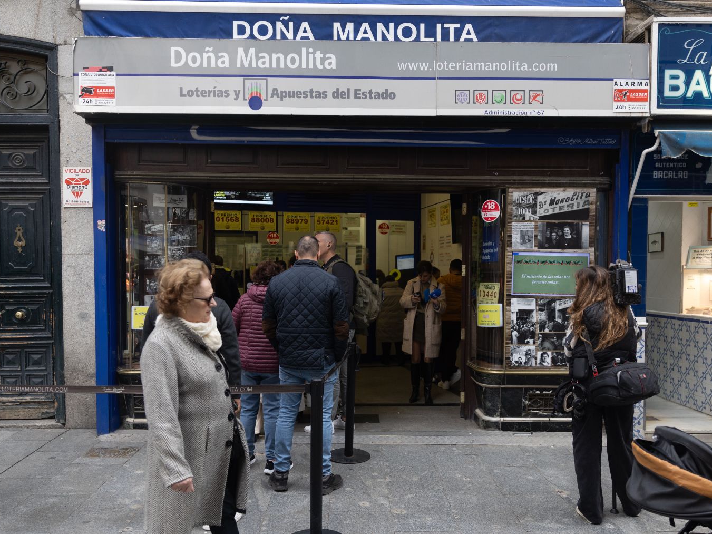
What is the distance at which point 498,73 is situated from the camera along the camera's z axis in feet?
18.6

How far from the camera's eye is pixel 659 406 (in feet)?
23.8

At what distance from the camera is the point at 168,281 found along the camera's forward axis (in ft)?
9.47

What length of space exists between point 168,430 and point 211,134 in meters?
4.02

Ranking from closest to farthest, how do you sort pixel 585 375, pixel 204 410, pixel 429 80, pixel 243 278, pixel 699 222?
pixel 204 410, pixel 585 375, pixel 429 80, pixel 699 222, pixel 243 278

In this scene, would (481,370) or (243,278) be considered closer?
(481,370)

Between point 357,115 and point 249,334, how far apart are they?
89.1 inches

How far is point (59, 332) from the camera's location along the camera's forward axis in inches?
260

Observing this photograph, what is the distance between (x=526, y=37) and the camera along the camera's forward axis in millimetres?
6045

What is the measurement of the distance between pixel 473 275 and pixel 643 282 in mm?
1812

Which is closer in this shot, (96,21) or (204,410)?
(204,410)

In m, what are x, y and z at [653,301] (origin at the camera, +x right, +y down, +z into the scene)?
(3.77, 0.43, 7.64)

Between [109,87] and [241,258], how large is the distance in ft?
14.6

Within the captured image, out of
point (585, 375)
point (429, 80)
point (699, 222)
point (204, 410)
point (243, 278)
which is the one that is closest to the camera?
point (204, 410)

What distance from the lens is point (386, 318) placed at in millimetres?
9751

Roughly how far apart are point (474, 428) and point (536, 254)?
198cm

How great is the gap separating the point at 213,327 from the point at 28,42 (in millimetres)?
5043

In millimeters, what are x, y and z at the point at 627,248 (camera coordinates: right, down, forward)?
(2862, -200, 6340)

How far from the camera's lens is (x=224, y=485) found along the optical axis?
10.1 feet

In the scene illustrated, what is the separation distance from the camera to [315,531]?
150 inches

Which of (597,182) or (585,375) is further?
(597,182)

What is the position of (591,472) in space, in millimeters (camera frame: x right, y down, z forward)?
(1672, 1461, 4287)

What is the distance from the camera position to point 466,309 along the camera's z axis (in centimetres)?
689
